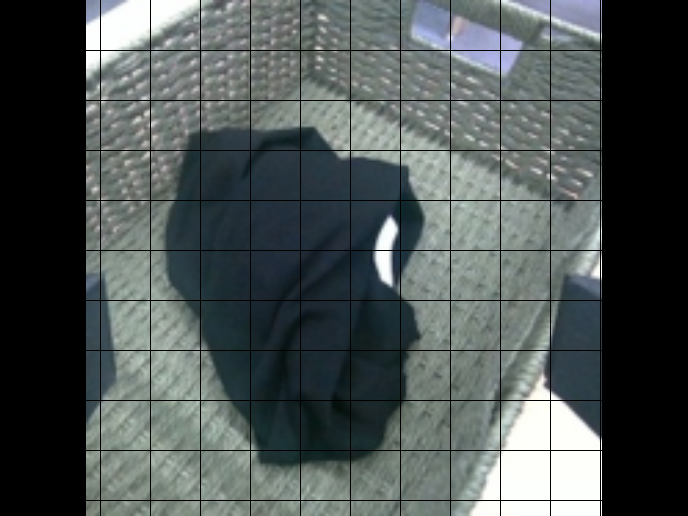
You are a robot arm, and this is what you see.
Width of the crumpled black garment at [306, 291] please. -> The crumpled black garment at [306, 291]: about 128 mm.
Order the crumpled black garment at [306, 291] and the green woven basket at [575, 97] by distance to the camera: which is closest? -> The crumpled black garment is closer.
